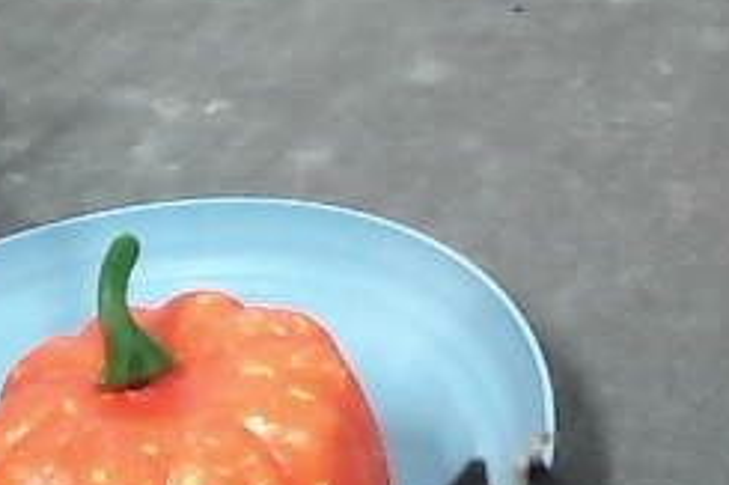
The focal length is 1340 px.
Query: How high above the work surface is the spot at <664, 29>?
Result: 0mm
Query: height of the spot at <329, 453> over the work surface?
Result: 48mm
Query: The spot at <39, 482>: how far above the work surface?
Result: 56mm
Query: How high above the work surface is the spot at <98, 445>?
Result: 58mm
